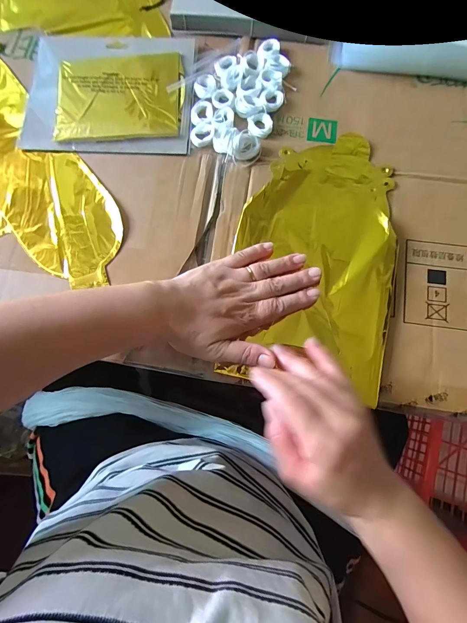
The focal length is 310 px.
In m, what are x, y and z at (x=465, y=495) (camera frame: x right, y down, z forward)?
(0.466, 0.371, 0.631)

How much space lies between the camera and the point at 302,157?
0.354 meters

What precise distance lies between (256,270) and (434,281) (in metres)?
0.186

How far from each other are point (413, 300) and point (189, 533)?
0.993 ft

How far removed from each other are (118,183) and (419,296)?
1.143 ft

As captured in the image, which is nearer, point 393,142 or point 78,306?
point 78,306

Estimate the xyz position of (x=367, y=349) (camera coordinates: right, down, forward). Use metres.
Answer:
(0.130, 0.037, 0.304)

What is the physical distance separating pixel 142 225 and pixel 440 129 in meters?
0.360

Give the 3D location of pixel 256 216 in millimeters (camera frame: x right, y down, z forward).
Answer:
(25, -102, 337)

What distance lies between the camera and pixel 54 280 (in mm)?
332

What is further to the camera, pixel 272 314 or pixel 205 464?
pixel 205 464

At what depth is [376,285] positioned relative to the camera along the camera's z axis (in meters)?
0.314

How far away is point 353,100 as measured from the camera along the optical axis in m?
0.377

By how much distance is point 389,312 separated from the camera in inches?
12.42

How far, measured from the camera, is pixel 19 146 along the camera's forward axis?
37.3 centimetres

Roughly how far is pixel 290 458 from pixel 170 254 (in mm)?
226

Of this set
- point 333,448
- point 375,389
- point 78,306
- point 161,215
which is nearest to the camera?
point 333,448

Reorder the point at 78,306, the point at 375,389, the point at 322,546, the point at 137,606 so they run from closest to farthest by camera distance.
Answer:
1. the point at 137,606
2. the point at 78,306
3. the point at 375,389
4. the point at 322,546

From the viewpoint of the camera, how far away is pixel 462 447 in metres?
0.652

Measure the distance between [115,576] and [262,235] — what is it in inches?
11.73

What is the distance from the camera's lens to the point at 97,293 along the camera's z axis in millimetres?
250

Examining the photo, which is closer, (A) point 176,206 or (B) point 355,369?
(B) point 355,369

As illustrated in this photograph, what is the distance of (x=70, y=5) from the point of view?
0.431 metres
